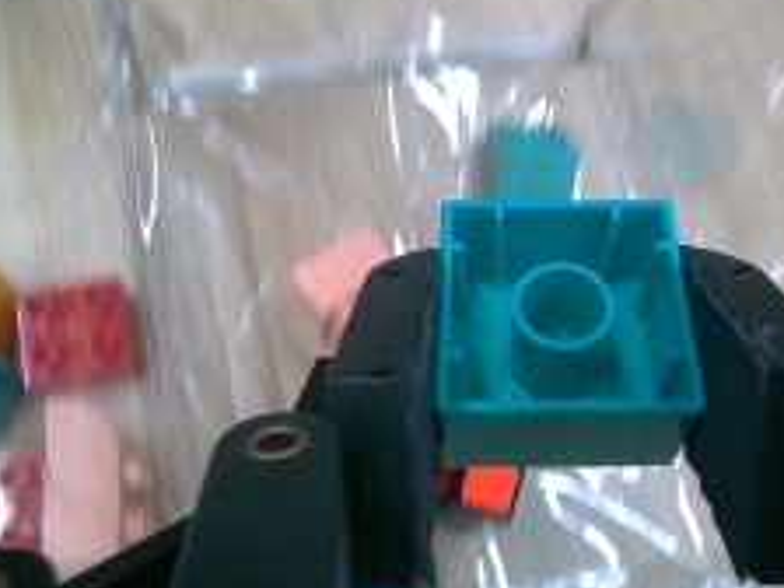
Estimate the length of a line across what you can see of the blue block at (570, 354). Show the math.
True span ≈ 3.3 cm
Edge pixels: (570, 204), (570, 463)
Apparent span = 463 - 204 = 259 px
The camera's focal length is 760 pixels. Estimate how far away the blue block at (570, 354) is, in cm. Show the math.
Distance = focal length · true span / apparent span = 760 · 3.3 / 259 = 9.7 cm
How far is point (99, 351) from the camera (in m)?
0.239
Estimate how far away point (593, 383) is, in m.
0.093
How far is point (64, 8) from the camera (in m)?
0.298
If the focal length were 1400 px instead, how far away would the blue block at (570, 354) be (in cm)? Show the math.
Distance = focal length · true span / apparent span = 1400 · 3.3 / 259 = 17.8 cm
